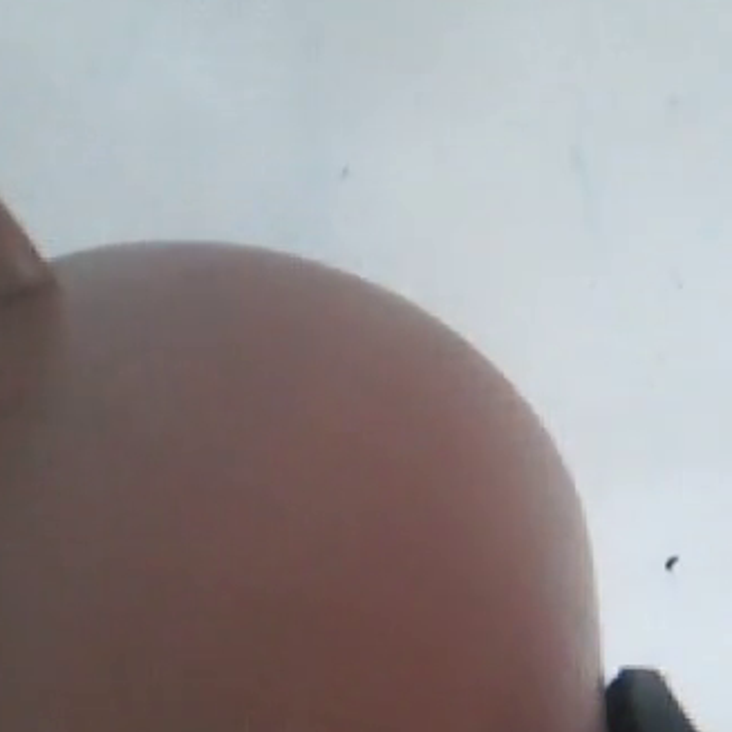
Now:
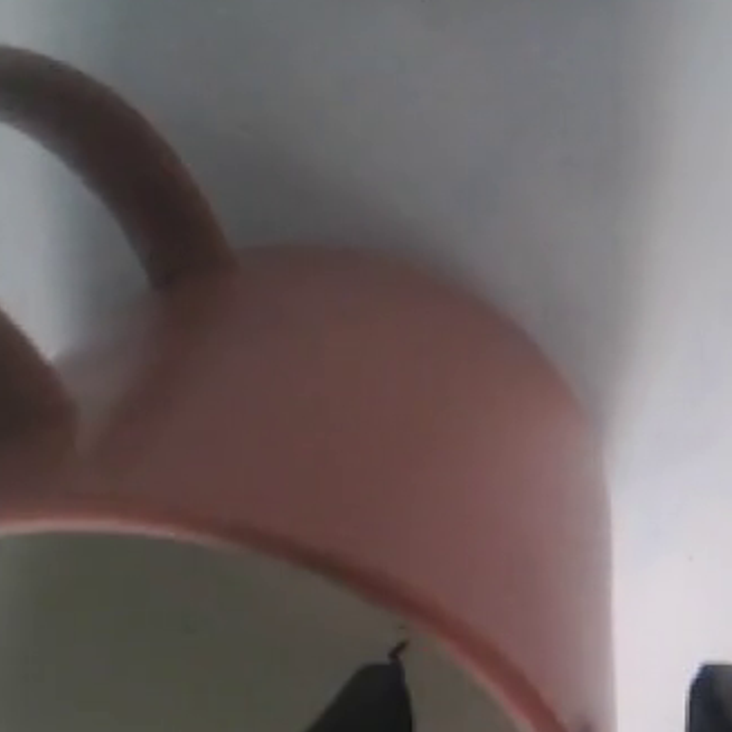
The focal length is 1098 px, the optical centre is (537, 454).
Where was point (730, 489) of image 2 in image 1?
[350, 253]
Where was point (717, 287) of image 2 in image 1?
[313, 93]
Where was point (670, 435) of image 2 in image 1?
[296, 214]
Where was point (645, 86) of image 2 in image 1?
out of view
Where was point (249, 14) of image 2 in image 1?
out of view
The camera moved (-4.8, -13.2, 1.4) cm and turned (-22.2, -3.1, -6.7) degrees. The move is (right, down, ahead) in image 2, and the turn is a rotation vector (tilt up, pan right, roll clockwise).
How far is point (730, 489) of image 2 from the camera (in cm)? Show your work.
Same point in image 1: (350, 253)
Lens distortion: small
With the camera's turn undone = (350, 253) rotated by (22.2, 3.1, 6.7) degrees = (441, -265)
Shift in y = -265 - 489 = -754 px
Pixels from centre = -265 - 454 = -719 px
Depth = (focal length * move down - pixels from centre * move ahead) / shift = (1098 * (-13.2) - (-719) * 1.4) / (-754) = (-14493.6 - (-1006.6)) / (-754) = -13487 / (-754) = 17.9 cm
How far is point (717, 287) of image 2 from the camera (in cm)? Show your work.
Same point in image 1: (313, 93)
Lens distortion: small
With the camera's turn undone = (313, 93) rotated by (22.2, 3.1, 6.7) degrees = (410, -501)
Shift in y = -501 - 287 = -788 px
Pixels from centre = -501 - 454 = -955 px
Depth = (focal length * move down - pixels from centre * move ahead) / shift = (1098 * (-13.2) - (-955) * 1.4) / (-788) = (-14493.6 - (-1337)) / (-788) = -13156.6 / (-788) = 16.7 cm
